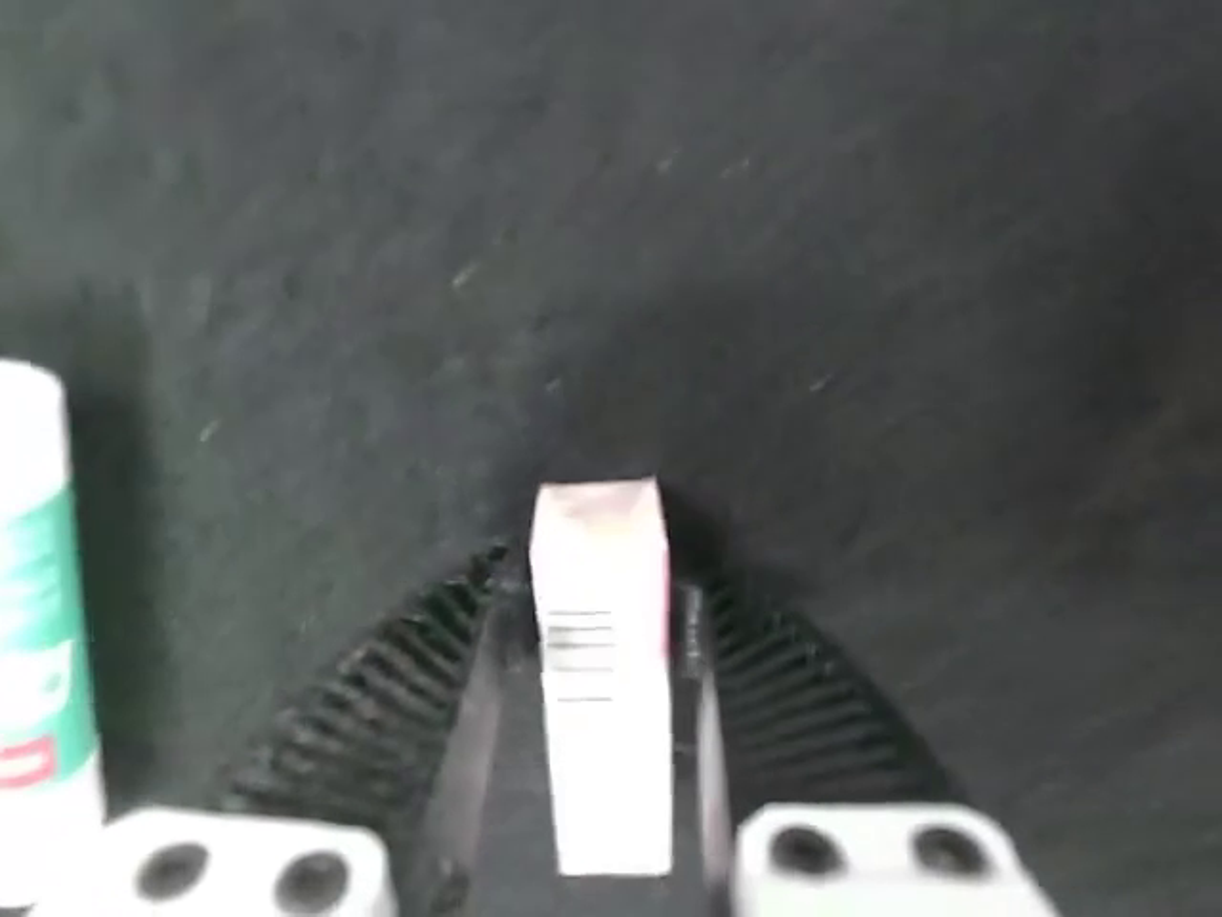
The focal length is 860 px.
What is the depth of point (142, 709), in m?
0.14
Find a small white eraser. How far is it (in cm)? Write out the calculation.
Pixel: (598, 671)
Edge pixels: (542, 682), (668, 677)
Size in pixels = sqrt((668 - 542)**2 + (682 - 677)**2) = 126 px
Physical size ~ 1.7 cm
Depth = focal length * physical size / size in pixels = 860 * 1.7 / 126 = 11.6 cm
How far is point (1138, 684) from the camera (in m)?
0.12
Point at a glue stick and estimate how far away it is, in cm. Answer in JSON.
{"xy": [41, 612], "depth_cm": 11.7}
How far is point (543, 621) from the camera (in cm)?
11.5
